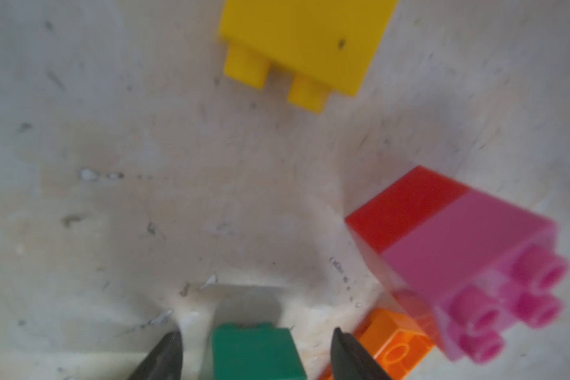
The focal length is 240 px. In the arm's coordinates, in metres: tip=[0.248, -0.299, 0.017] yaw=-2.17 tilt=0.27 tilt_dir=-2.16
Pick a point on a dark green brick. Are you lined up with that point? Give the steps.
Dark green brick: pixel (256, 364)
Going straight down, the gripper lands at: (251, 341)
Error right in the picture ≈ -0.002 m
Error up in the picture ≈ 0.005 m (as if seen from straight overhead; perspective puts the point's pixel below the landing spot)
Picture right, in the arm's axes = (cos(yaw), sin(yaw)) = (cos(-2.17), sin(-2.17)) = (-0.564, -0.826)
Picture up, in the arm's axes = (-sin(yaw), cos(yaw)) = (0.826, -0.564)
Move = error right × picture right + error up × picture up = -0.002 × (-0.564, -0.826) + 0.005 × (0.826, -0.564) = (0.005, -0.001) m
Goal = tip + move = (0.248, -0.299) + (0.005, -0.001) = (0.253, -0.300) m
Length of the move = √(0.005² + (-0.001)²) = 0.005 m
Lined up (within 0.02 m)? 0.005 < 0.02, so yes
